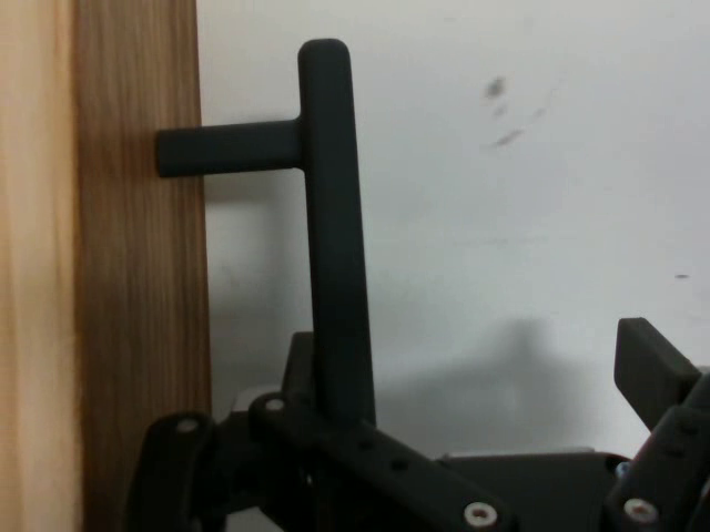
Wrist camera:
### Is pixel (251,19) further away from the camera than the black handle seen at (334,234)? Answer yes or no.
Yes

